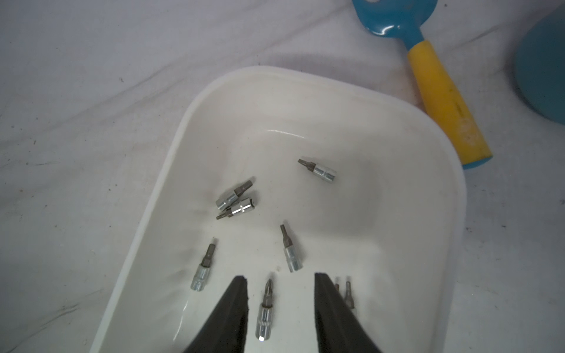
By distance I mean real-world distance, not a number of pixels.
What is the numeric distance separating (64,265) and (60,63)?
20.7cm

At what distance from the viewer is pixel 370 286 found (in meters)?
0.149

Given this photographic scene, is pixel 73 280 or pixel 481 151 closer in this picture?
pixel 481 151

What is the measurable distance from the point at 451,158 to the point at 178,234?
17.5 cm

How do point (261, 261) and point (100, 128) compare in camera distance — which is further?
point (100, 128)

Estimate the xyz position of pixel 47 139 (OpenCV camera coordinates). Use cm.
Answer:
(-24.6, -3.3, 20.9)

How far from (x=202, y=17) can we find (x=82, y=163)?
190mm

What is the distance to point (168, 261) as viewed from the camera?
14.1cm

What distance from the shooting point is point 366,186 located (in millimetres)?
166

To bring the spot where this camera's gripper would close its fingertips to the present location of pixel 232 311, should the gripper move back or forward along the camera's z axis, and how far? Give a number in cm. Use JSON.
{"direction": "back", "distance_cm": 2.5}

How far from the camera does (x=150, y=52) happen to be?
0.215 meters

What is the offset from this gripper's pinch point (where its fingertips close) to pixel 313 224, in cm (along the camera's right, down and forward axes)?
(2.9, -1.1, 7.1)

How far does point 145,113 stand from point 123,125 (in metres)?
0.026

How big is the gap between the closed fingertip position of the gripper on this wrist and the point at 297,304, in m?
0.079

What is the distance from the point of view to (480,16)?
18.5cm

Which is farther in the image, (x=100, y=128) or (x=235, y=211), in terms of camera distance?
(x=100, y=128)

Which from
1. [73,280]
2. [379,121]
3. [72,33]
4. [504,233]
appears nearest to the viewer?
[379,121]

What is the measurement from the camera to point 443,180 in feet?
0.354

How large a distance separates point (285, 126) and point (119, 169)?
168mm

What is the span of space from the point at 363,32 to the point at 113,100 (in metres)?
0.264

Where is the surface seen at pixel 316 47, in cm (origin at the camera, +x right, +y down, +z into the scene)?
(3.7, -11.5, 19.5)

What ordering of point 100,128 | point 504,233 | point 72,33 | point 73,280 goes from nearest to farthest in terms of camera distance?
point 504,233 → point 73,280 → point 100,128 → point 72,33

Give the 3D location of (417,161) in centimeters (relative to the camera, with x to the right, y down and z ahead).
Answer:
(8.6, -0.6, 12.3)

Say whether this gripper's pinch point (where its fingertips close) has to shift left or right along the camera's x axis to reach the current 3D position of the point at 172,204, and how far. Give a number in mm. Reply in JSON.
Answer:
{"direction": "left", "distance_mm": 70}

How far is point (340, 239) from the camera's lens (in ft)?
0.531

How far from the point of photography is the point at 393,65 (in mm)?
183

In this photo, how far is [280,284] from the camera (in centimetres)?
16.0
